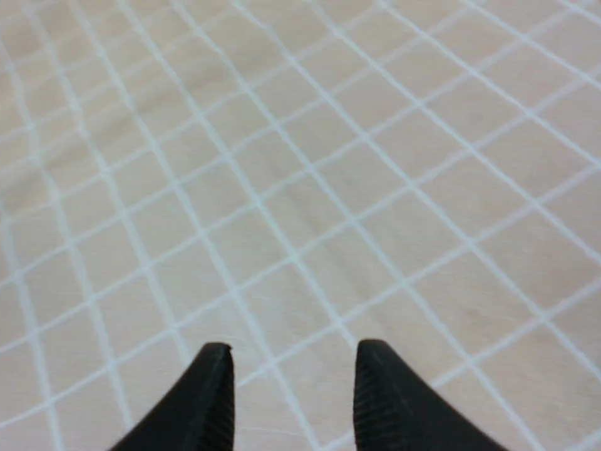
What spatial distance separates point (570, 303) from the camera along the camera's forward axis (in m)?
0.259

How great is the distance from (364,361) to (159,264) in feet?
0.813

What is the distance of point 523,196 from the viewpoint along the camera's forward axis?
29.3cm

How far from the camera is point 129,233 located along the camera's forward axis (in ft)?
1.163

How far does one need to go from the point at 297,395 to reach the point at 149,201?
0.169m

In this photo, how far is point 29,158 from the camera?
42.4cm

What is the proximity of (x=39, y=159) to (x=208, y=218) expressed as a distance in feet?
0.541

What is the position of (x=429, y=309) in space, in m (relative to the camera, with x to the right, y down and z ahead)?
(0.061, 0.040, 0.273)

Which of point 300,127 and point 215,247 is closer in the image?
point 215,247

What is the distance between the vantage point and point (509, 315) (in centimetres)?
26.2

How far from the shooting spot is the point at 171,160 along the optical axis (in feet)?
1.262

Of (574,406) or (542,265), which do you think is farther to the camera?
(542,265)

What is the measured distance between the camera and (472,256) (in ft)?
0.924

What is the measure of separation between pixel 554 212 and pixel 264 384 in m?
0.164

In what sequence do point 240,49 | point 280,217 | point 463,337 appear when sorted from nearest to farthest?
1. point 463,337
2. point 280,217
3. point 240,49

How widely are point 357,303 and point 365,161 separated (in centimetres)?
9.4

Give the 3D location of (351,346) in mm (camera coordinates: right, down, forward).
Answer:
(24, 58, 273)

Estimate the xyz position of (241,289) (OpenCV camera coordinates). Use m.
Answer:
(-0.032, 0.035, 0.307)

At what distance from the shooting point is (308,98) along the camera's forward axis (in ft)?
1.266

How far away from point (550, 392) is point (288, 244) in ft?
0.479

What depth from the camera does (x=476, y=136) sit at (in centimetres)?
32.5

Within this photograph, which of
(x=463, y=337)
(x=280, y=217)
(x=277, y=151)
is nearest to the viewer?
(x=463, y=337)

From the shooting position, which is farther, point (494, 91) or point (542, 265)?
point (494, 91)
